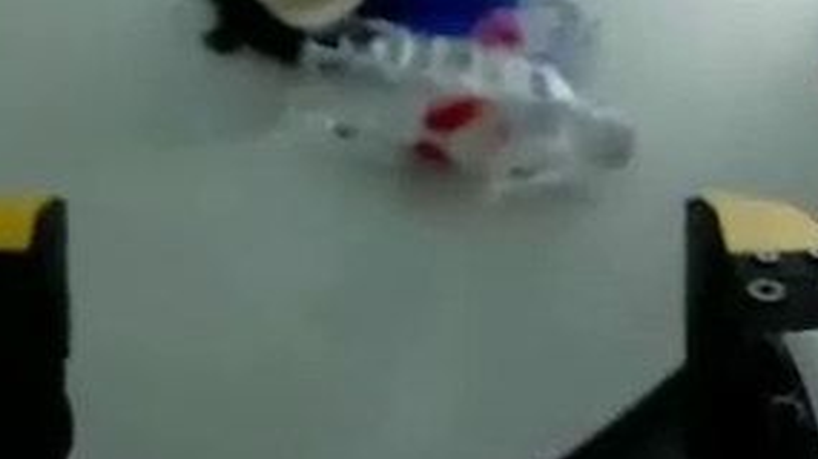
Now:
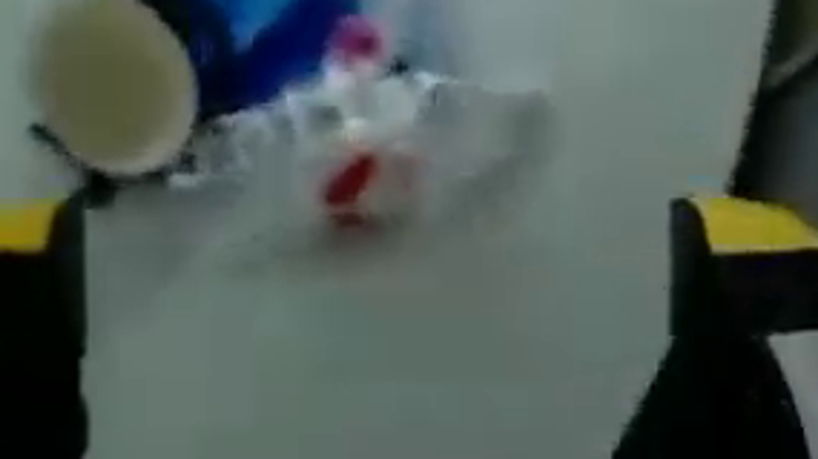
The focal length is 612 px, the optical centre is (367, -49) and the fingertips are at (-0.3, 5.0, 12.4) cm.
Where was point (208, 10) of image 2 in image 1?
out of view
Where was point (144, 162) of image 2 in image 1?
[303, 19]
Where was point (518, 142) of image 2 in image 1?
[603, 163]
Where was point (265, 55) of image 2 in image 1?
[425, 2]
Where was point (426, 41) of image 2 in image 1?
[556, 58]
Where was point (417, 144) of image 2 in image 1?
[520, 116]
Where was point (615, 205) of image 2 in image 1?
[661, 250]
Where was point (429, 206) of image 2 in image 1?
[507, 180]
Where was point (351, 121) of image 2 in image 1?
[476, 75]
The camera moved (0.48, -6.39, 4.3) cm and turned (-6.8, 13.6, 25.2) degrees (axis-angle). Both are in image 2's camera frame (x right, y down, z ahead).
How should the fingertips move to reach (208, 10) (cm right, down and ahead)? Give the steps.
Match in image 1: out of view, so can't triangulate
Depth ≈ 31.8 cm
Right of the camera ≈ -8.5 cm
Down from the camera ≈ 3.1 cm
Offset = (right, down, depth) - fingertips = (-8.5, 3.1, 31.8) - (-0.3, 5.0, 12.4) = (-8.2, -1.9, 19.4) cm
Between the fingers? no
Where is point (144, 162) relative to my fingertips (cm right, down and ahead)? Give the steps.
Match in image 1: (303, 19)
Lens distortion: too large to triangulate
Depth ≈ 23.1 cm
Right of the camera ≈ -9.3 cm
Down from the camera ≈ 8.8 cm
Offset = (right, down, depth) - fingertips = (-9.3, 8.8, 23.1) - (-0.3, 5.0, 12.4) = (-9.0, 3.8, 10.7) cm
Between the fingers? no
